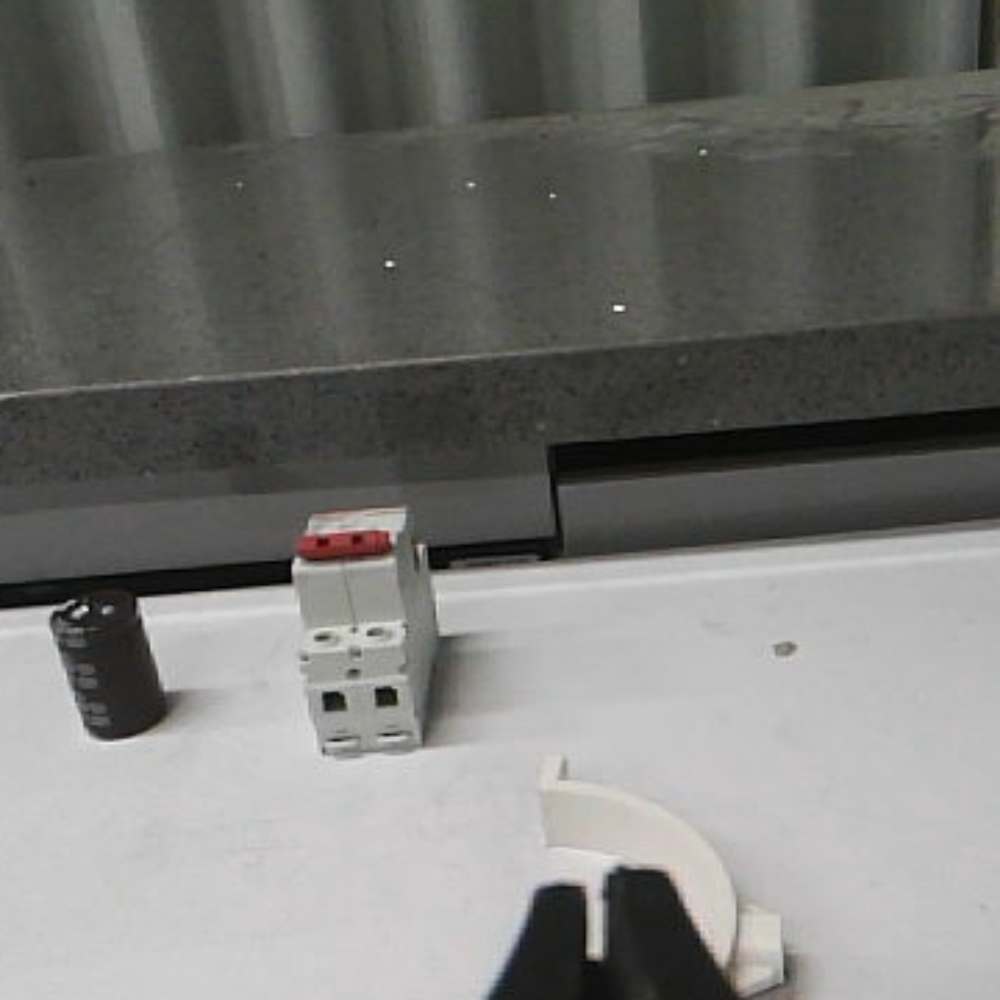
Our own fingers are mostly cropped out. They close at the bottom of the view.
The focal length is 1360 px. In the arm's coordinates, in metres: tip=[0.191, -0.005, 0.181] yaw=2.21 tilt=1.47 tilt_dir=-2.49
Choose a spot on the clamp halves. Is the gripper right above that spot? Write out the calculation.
Clamp halves: at (676, 837)
Spot straight below the gripper: below the image
Offset right in the image ≈ 0.000 m
Offset up in the image ≈ 0.227 m
Image right, in the arm's axes = (cos(yaw), sin(yaw)) = (cos(2.21), sin(2.21)) = (-0.597, 0.803)
Image up, in the arm's axes = (-sin(yaw), cos(yaw)) = (-0.803, -0.597)
Move = offset right × image right + offset up × image up = 0.000 × (-0.597, 0.803) + 0.227 × (-0.803, -0.597) = (-0.182, -0.136) m
New position = tip + move = (0.191, -0.005) + (-0.182, -0.136) = (0.009, -0.141) m
Length of the move = √((-0.182)² + (-0.136)²) = 0.227 m
Lined up (within 0.02 m)? 0.227 ≥ 0.02, so no
